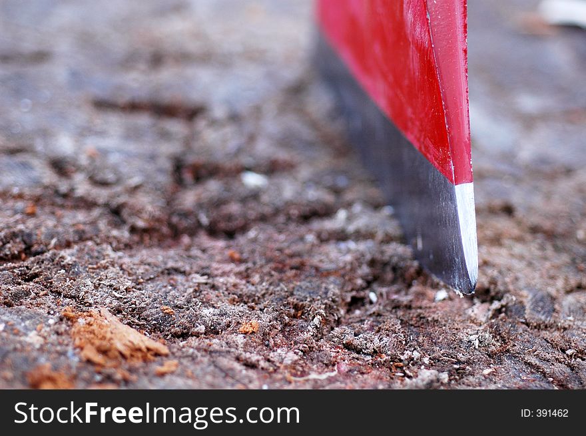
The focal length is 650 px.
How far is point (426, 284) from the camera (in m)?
0.18
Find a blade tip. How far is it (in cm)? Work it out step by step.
Pixel: (467, 233)
Endpoints: (463, 184), (471, 293)
Apparent span = sqrt((471 - 463)^2 + (293 - 184)^2) = 109 px
Real span: about 2.5 cm
Distance = focal length * real span / apparent span = 650 * 2.5 / 109 = 14.9 cm
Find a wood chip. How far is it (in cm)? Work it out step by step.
Pixel: (110, 339)
Endpoints: (62, 314), (167, 354)
Apparent span = sqrt((167 - 62)^2 + (354 - 314)^2) = 112 px
Real span: about 2.5 cm
Distance = focal length * real span / apparent span = 650 * 2.5 / 112 = 14.5 cm
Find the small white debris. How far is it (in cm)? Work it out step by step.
Pixel: (315, 376)
Endpoints: (288, 377), (337, 373)
Apparent span = sqrt((337 - 288)^2 + (377 - 373)^2) = 49 px
Real span: about 1.1 cm
Distance = focal length * real span / apparent span = 650 * 1.1 / 49 = 14.6 cm
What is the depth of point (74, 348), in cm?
14.0
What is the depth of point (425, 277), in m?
0.18
